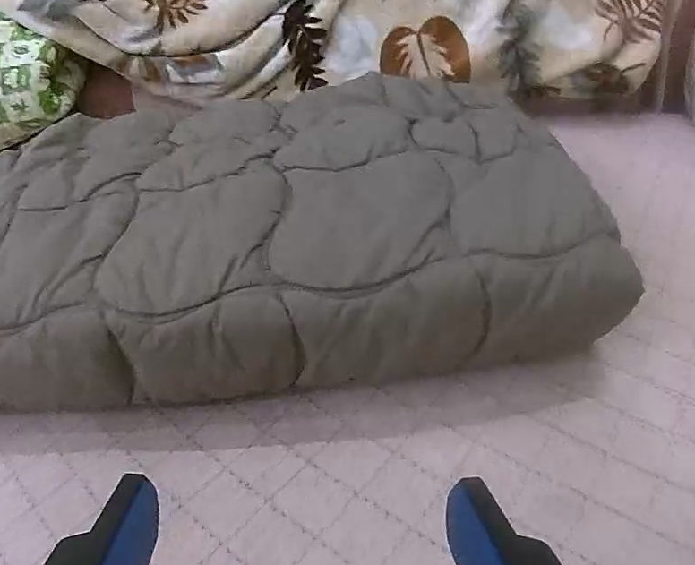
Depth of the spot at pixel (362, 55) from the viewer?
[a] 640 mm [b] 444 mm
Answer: [a] 640 mm
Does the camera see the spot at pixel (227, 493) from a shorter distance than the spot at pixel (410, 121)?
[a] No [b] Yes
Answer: [b] Yes
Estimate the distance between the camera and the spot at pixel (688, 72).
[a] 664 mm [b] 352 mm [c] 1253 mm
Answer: [a] 664 mm
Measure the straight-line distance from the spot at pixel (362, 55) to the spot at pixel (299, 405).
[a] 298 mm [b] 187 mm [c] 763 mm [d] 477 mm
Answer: [d] 477 mm
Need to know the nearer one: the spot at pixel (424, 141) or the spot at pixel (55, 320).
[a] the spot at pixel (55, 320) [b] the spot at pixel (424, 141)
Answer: [a] the spot at pixel (55, 320)
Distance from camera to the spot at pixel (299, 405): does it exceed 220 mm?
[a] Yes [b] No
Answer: [a] Yes
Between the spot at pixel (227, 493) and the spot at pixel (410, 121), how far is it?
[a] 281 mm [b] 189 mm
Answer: [a] 281 mm
